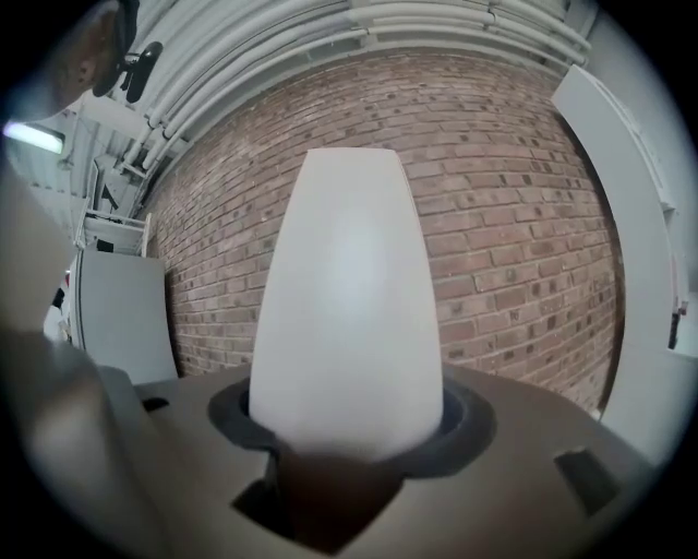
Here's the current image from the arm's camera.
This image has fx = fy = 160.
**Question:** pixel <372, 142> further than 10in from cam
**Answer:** yes

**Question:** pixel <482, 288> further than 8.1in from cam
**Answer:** yes

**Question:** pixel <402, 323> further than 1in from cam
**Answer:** yes

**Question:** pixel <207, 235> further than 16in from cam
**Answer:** yes

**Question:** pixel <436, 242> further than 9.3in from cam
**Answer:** yes

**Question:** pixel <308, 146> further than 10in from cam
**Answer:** yes

